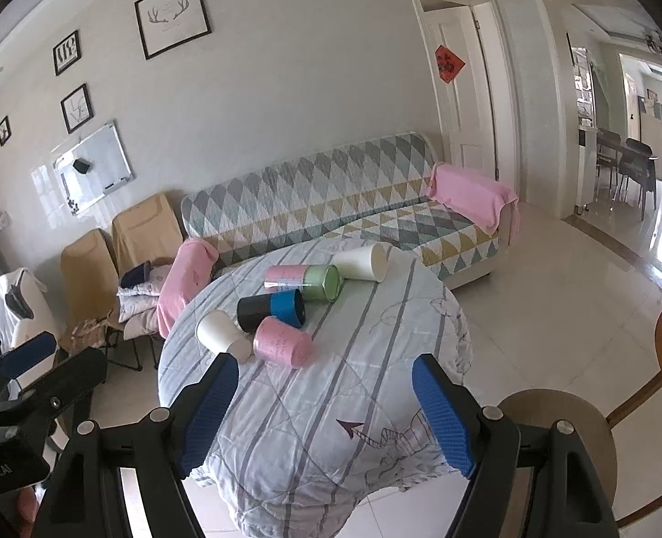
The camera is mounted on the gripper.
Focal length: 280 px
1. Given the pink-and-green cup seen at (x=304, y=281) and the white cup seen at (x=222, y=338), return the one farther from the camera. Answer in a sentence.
Of the pink-and-green cup seen at (x=304, y=281) and the white cup seen at (x=222, y=338), the one farther from the camera is the pink-and-green cup.
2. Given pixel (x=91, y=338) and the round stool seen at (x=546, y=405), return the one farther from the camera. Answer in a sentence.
Of pixel (x=91, y=338) and the round stool seen at (x=546, y=405), the one farther from the camera is pixel (x=91, y=338).
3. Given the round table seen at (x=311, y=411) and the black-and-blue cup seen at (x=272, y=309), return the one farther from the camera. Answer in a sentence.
Of the round table seen at (x=311, y=411) and the black-and-blue cup seen at (x=272, y=309), the one farther from the camera is the black-and-blue cup.
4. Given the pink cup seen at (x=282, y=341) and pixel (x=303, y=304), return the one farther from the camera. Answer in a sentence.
Of the pink cup seen at (x=282, y=341) and pixel (x=303, y=304), the one farther from the camera is pixel (x=303, y=304).
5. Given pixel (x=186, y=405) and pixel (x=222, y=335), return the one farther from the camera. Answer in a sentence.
Of pixel (x=186, y=405) and pixel (x=222, y=335), the one farther from the camera is pixel (x=222, y=335).
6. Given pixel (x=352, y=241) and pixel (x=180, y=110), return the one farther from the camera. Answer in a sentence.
Of pixel (x=352, y=241) and pixel (x=180, y=110), the one farther from the camera is pixel (x=180, y=110).
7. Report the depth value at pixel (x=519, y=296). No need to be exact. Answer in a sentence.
From the lens, pixel (x=519, y=296) is about 51 in away.
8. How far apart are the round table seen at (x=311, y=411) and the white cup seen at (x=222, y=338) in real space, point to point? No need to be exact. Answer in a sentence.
Going straight from the round table seen at (x=311, y=411) to the white cup seen at (x=222, y=338) covers 7 in.
